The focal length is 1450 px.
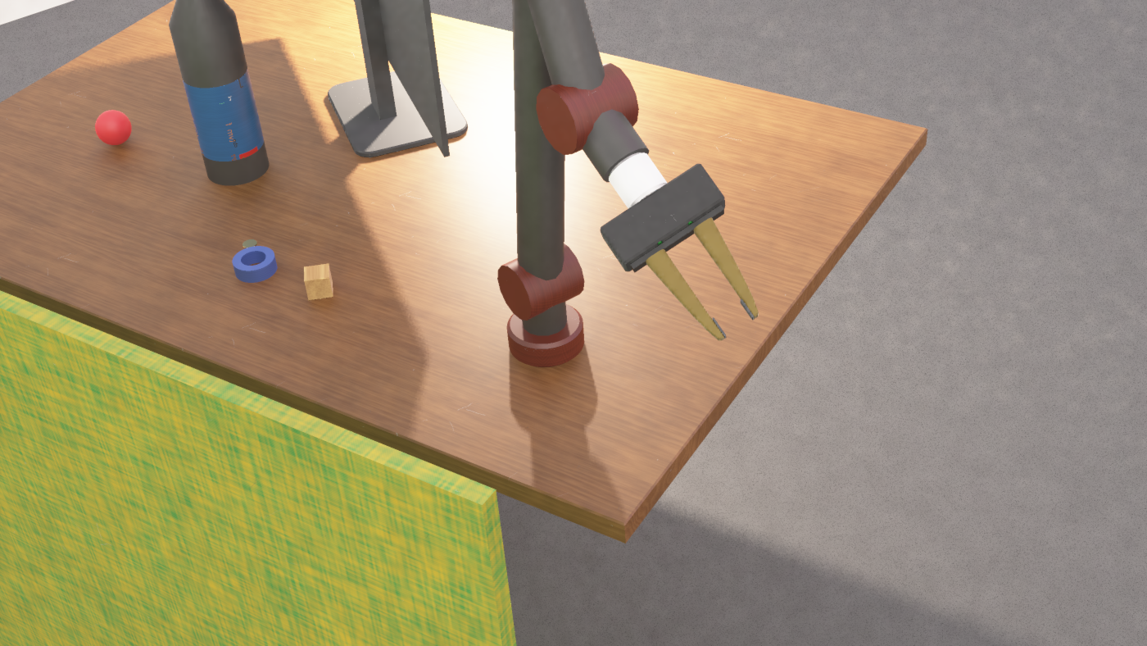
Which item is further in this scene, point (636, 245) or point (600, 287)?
point (600, 287)

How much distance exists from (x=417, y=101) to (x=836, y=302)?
1.294 m

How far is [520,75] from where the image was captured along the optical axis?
1431mm

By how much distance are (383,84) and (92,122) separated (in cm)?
46.7

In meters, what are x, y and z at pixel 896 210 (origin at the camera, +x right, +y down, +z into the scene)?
(0.717, -0.250, 3.208)

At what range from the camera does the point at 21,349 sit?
1.446 meters

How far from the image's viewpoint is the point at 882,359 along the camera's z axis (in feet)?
9.237

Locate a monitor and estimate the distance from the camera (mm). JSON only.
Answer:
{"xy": [387, 106], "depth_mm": 2114}

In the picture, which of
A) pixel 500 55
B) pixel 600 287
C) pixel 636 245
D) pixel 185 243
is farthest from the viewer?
pixel 500 55

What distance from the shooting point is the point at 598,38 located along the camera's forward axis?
3.927m

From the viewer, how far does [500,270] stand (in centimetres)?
163.7

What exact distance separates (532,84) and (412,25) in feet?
1.502

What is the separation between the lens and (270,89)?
2.235m

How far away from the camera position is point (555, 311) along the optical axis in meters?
1.648

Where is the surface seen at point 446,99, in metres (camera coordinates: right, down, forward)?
(-0.189, -0.333, 2.157)

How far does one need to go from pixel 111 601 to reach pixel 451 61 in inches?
39.38

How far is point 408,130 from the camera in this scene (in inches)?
82.41

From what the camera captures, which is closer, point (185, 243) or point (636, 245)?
point (636, 245)
